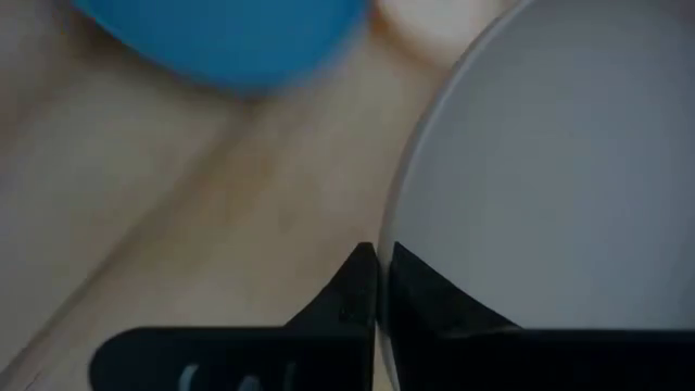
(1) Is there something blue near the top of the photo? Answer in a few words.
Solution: Yes, there is.
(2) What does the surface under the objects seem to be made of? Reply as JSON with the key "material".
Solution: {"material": "wood"}
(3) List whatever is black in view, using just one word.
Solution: Gripper
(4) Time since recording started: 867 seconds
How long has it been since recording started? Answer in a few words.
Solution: 867 seconds
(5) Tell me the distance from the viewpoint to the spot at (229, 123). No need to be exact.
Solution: 21cm
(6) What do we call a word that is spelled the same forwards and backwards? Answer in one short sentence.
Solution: It is called a palindrome.
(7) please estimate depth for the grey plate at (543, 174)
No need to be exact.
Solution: 13cm
